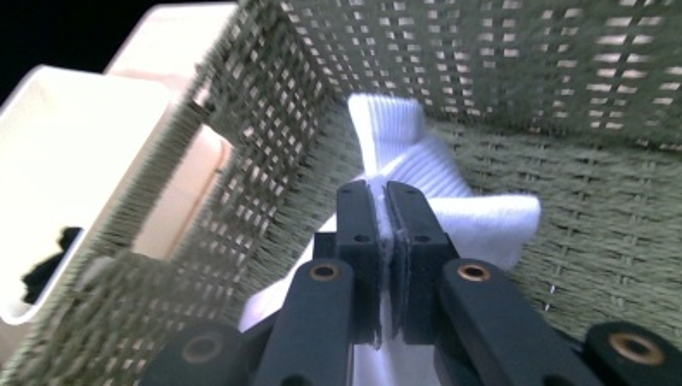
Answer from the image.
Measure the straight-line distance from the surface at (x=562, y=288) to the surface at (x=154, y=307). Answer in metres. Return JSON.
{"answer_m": 0.220}
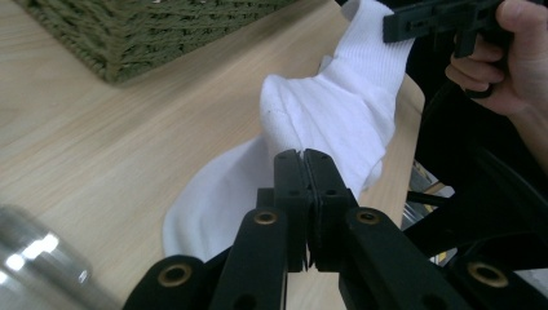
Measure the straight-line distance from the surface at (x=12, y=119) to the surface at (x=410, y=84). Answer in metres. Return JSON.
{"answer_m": 0.452}
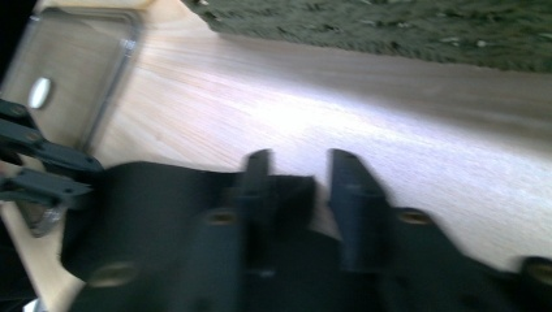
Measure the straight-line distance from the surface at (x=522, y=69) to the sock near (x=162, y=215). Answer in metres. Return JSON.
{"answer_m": 0.167}
